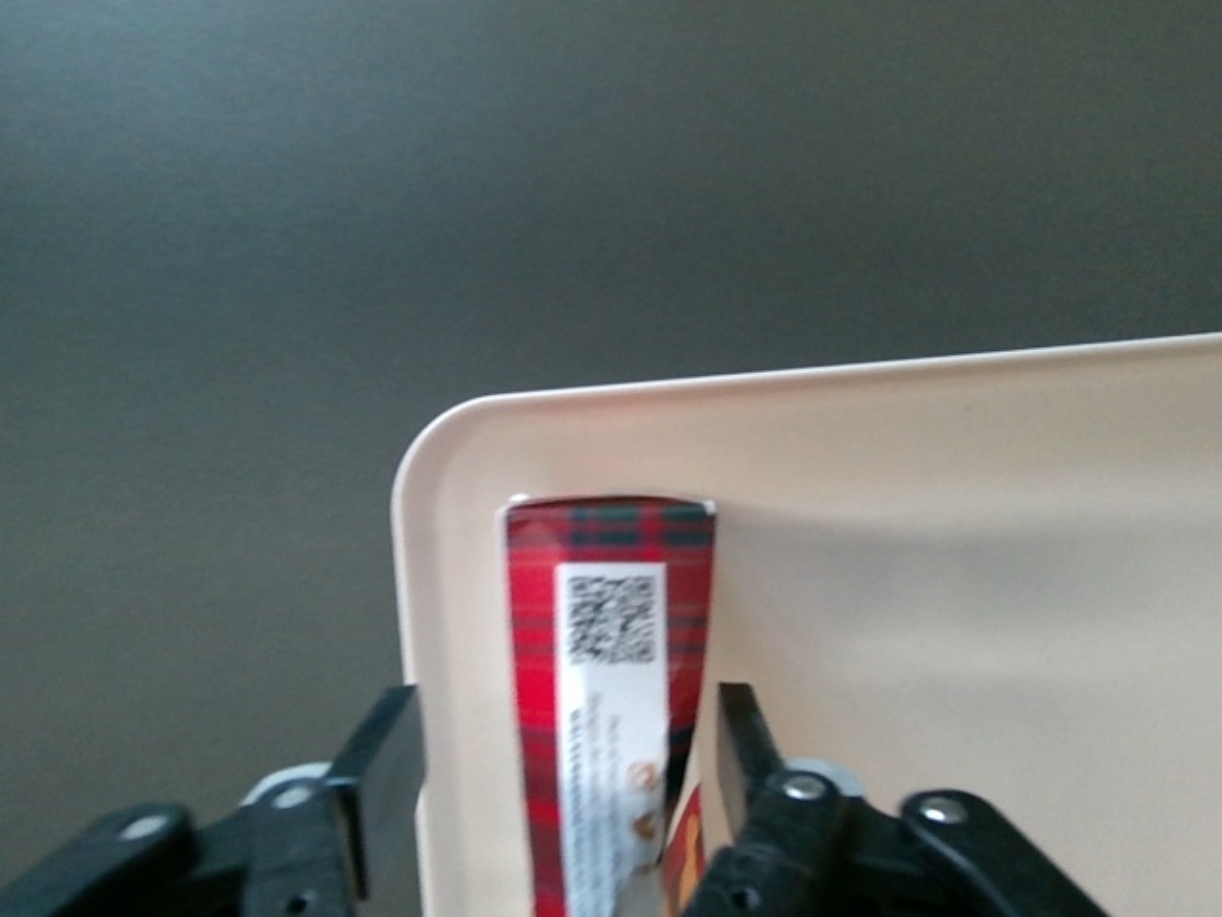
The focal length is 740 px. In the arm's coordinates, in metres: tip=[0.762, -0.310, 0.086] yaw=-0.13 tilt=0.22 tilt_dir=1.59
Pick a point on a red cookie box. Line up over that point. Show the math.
Red cookie box: pixel (606, 705)
Where the gripper would land: (561, 705)
Gap right in the picture: about 0.011 m
Gap up in the picture: about 0.008 m
Picture right, in the arm's axes = (cos(yaw), sin(yaw)) = (cos(-0.13), sin(-0.13)) = (0.992, -0.130)
Picture up, in the arm's axes = (-sin(yaw), cos(yaw)) = (0.130, 0.992)
Move = gap right * picture right + gap up * picture up = 0.011 * (0.992, -0.130) + 0.008 * (0.130, 0.992) = (0.012, 0.007) m
New position = tip + move = (0.762, -0.310) + (0.012, 0.007) = (0.774, -0.303) m
Distance to move = sqrt(0.012^2 + 0.007^2) = 0.014 m
Lined up before moving (within 0.02 m)? 0.014 < 0.02, so yes
